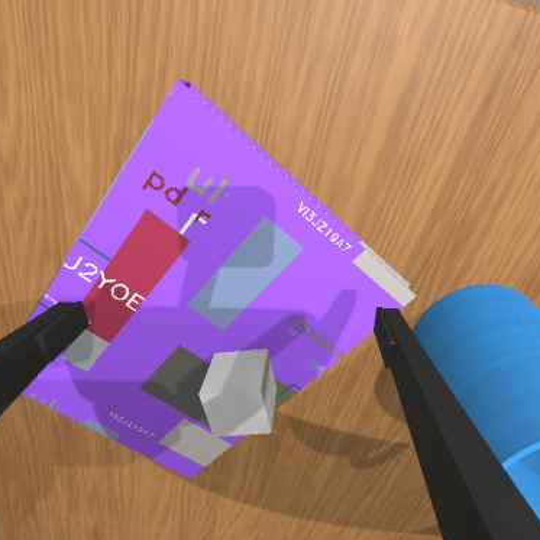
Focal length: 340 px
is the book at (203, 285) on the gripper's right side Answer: no
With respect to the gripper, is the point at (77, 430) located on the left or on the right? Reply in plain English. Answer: Should be left.
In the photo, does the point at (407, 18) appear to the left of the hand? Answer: no
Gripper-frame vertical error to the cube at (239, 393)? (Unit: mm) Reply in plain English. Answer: Go 51 mm down.
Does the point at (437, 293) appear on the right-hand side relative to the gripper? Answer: yes
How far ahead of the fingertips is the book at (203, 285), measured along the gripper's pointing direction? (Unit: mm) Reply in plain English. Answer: It's 43 mm.
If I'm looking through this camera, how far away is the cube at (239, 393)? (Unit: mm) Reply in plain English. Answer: Roughly 160 mm.
